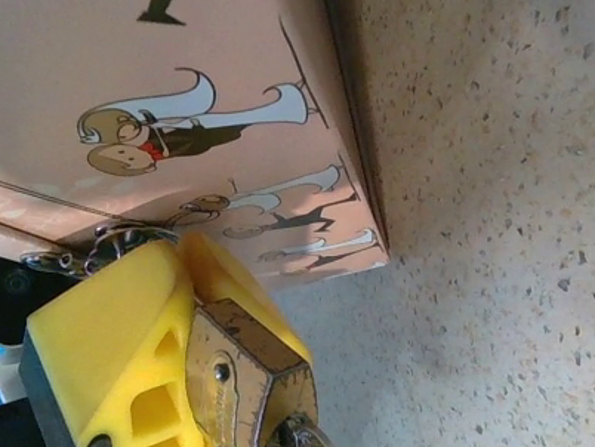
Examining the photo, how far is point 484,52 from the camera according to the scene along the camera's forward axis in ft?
0.544

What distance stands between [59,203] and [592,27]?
117 mm

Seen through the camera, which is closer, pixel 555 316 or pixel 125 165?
pixel 125 165

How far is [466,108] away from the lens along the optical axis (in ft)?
0.580

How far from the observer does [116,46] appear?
77mm

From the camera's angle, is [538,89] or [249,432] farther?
[538,89]

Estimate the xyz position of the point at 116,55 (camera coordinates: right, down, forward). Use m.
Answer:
(-0.023, -0.022, 0.079)

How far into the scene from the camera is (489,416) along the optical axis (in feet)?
0.586

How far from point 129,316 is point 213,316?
18mm

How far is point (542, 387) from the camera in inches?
5.94

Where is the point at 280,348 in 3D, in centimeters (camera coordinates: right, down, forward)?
(-0.3, 2.1, 9.5)

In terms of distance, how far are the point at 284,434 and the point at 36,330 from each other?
61mm

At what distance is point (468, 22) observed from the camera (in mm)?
172

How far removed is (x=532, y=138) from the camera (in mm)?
148

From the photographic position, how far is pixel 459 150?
184mm

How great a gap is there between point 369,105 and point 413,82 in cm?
4.4

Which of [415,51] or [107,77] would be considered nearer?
[107,77]
